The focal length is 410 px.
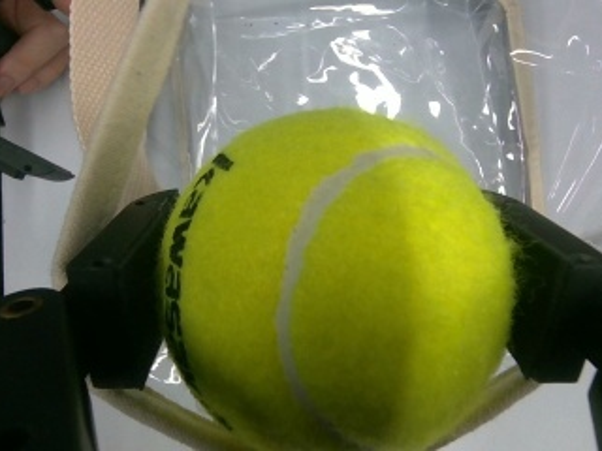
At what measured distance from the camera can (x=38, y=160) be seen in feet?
0.605

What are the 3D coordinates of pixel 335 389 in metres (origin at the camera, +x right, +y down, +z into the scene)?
(0.005, 0.024, 0.061)

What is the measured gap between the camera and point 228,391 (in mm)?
67

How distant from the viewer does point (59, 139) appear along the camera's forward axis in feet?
0.944

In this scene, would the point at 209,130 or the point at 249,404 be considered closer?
the point at 249,404

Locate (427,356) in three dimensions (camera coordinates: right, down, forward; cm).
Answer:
(1.9, 2.0, 6.2)

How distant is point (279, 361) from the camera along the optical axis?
6.1 cm

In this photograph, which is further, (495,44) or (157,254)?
(495,44)

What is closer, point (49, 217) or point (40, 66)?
point (40, 66)

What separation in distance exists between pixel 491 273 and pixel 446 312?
13 mm

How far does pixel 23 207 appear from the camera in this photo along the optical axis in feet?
0.938

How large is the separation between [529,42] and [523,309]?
0.952ft

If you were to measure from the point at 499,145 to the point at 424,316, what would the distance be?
0.908 ft

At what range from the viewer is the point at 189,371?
0.234ft

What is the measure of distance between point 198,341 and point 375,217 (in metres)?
0.035

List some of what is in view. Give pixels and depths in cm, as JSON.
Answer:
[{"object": "yellow tennis ball", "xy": [335, 282], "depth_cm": 6.1}]

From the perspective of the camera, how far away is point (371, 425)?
62mm

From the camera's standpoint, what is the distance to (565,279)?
2.85 inches
